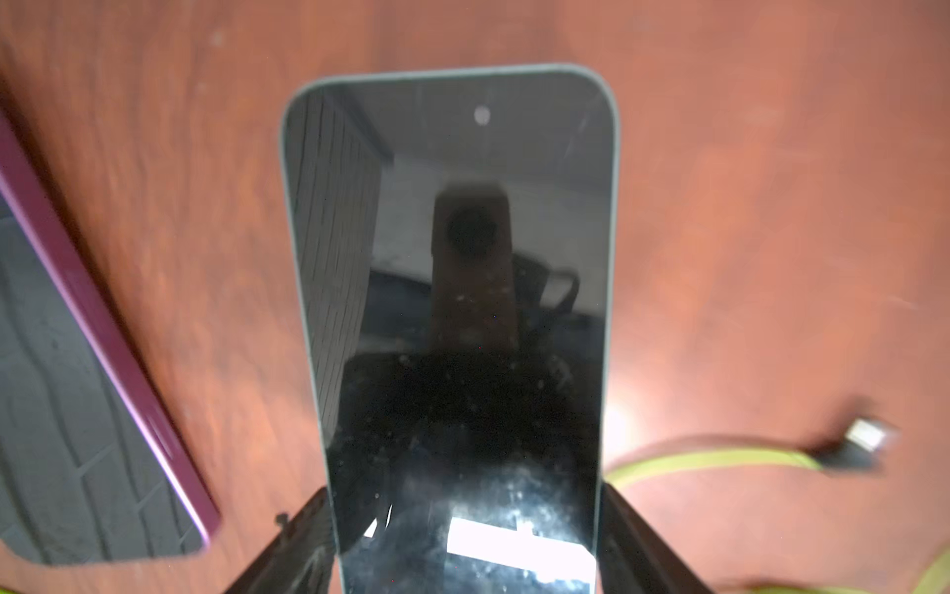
How far must the end effector move forward until its tips are level with the purple-edged phone at <77, 437>? roughly 16 millimeters
Quick one: lateral offset from the jaws to the purple-edged phone at <77, 437>? left by 128 millimeters
Find the gripper-frame vertical offset from the pointing axis to the purple-edged phone at <77, 437>. up by 4 millimeters
